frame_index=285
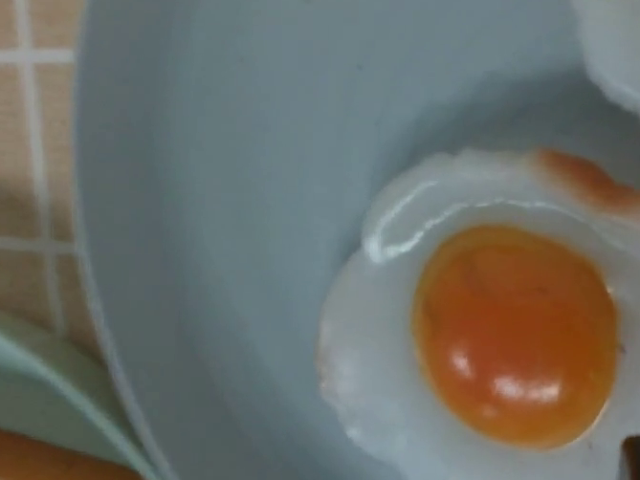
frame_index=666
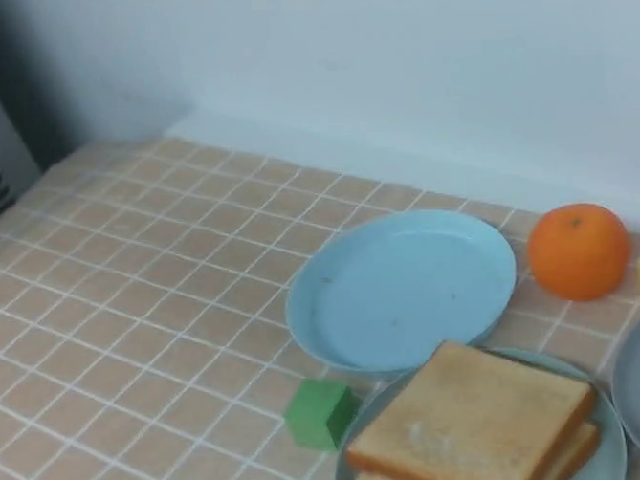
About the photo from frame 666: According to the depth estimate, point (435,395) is 553 mm from the camera.
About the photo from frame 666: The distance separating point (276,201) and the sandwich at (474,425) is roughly 397 mm.
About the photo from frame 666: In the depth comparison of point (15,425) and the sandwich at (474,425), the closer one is the sandwich at (474,425).
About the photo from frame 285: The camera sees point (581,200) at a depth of 127 mm.
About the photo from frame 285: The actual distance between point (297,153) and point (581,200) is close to 55 mm.
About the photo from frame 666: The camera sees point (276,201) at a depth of 863 mm.
